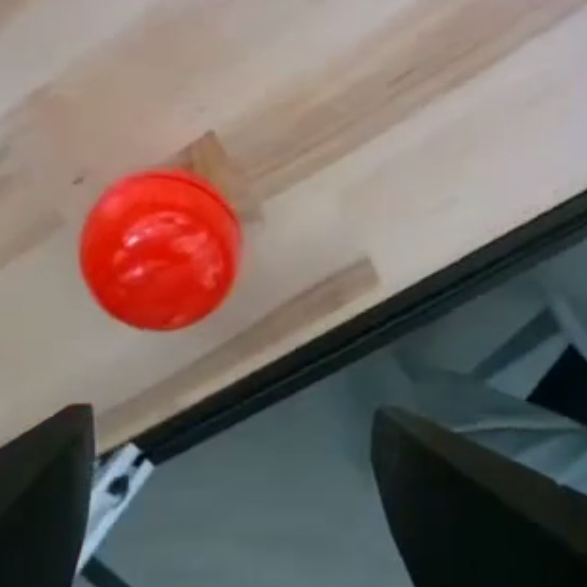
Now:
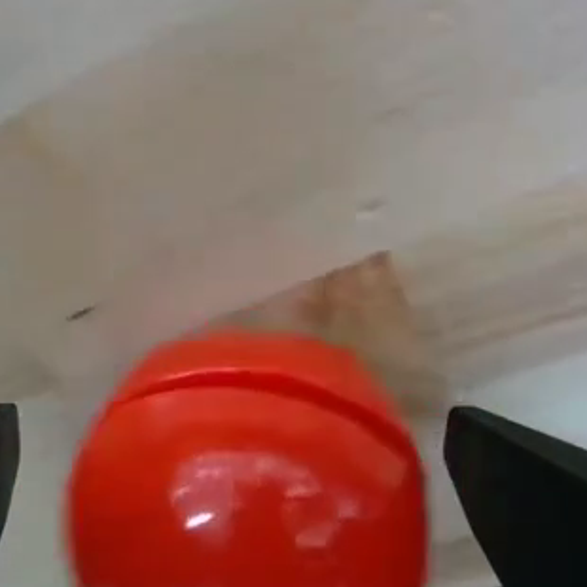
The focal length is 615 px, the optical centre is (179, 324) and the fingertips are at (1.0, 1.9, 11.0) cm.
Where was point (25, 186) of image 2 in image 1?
[47, 116]
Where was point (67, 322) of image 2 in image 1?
[69, 184]
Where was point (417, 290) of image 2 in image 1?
[230, 148]
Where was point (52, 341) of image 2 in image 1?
[62, 197]
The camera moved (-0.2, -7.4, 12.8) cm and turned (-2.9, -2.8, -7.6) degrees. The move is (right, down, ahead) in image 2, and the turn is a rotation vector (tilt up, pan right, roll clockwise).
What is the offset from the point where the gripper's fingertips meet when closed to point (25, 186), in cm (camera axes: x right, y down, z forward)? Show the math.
Same point in image 1: (47, 116)
Lens distortion: small
With the camera's turn undone = (47, 116) rotated by (2.9, 2.8, 7.6) degrees = (107, 69)
Disparity in y = 69 - 186 = -117 px
Pixels from centre = 69 - 324 = -255 px
Depth = (focal length * move down - pixels from centre * move ahead) / disparity = (615 * (-7.4) - (-255) * 12.8) / (-117) = (-4551 - (-3264)) / (-117) = -1287 / (-117) = 11.0 cm
Right of the camera = (x - centre x) * depth / focal length = (25 - 179) * 11.0 / 615 = -2.8 cm
Down from the camera = (y - centre y) * depth / focal length = (186 - 324) * 11.0 / 615 = -2.5 cm
Offset = (right, down, depth) - fingertips = (-2.8, -2.5, 11.0) - (1.0, 1.9, 11.0) = (-3.8, -4.4, 0.0) cm
If I closed now, would that point be between the fingertips? no
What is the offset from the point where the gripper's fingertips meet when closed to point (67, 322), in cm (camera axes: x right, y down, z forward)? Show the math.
Same point in image 1: (69, 184)
Lens distortion: small
With the camera's turn undone = (69, 184) rotated by (2.9, 2.8, 7.6) degrees = (120, 141)
Disparity in y = 141 - 322 = -181 px
Pixels from centre = 141 - 324 = -183 px
Depth = (focal length * move down - pixels from centre * move ahead) / disparity = (615 * (-7.4) - (-183) * 12.8) / (-181) = (-4551 - (-2342.4)) / (-181) = -2208.6 / (-181) = 12.2 cm
Right of the camera = (x - centre x) * depth / focal length = (67 - 179) * 12.2 / 615 = -2.2 cm
Down from the camera = (y - centre y) * depth / focal length = (322 - 324) * 12.2 / 615 = 0.0 cm
Offset = (right, down, depth) - fingertips = (-2.2, 0.0, 12.2) - (1.0, 1.9, 11.0) = (-3.2, -1.9, 1.2) cm
If I closed now, would that point be between the fingertips? no
